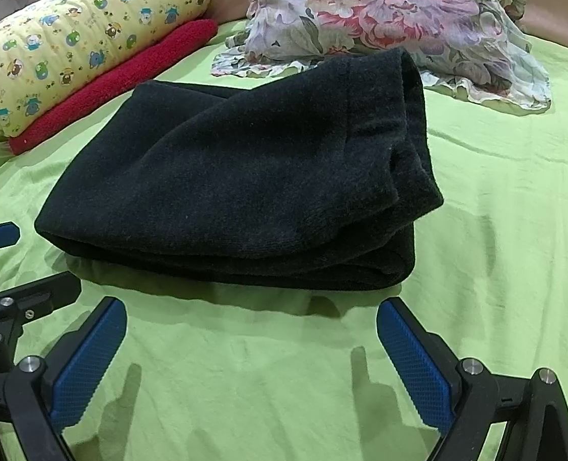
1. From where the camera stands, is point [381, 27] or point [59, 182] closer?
Point [59, 182].
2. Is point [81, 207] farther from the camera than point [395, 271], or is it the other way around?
Point [81, 207].
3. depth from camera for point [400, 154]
About 124 millimetres.
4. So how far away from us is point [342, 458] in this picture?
About 105 millimetres.
